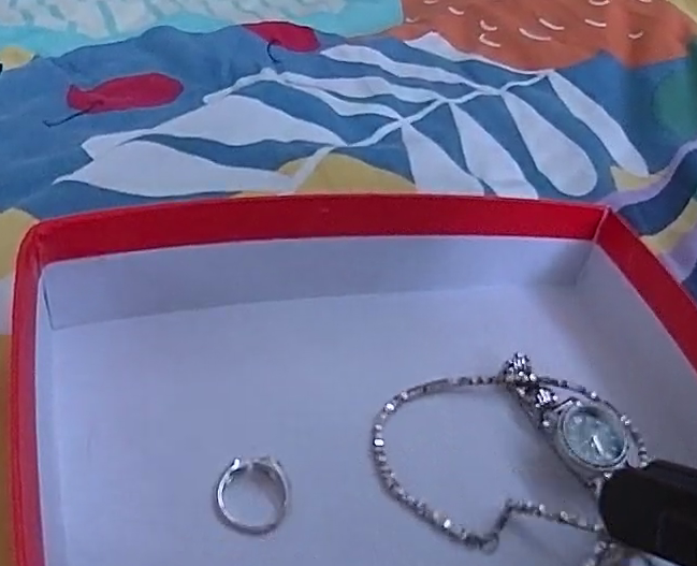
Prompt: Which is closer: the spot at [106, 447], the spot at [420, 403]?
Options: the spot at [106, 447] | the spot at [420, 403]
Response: the spot at [106, 447]

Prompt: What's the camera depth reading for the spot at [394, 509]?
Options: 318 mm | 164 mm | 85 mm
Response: 164 mm

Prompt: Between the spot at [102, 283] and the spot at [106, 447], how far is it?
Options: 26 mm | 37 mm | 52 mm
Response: 52 mm

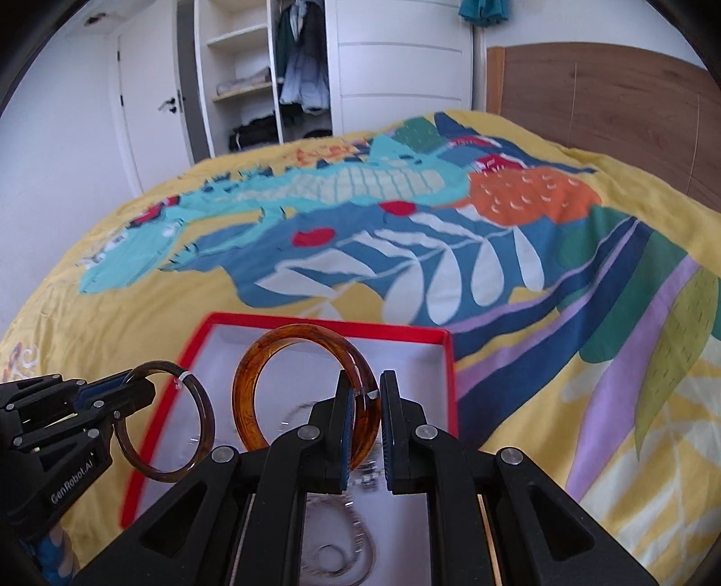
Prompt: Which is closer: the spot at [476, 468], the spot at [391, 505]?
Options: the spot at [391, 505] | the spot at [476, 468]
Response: the spot at [476, 468]

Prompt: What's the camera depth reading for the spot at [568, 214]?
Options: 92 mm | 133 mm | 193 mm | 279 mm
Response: 279 mm

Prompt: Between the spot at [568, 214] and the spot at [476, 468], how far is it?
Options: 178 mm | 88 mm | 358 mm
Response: 358 mm

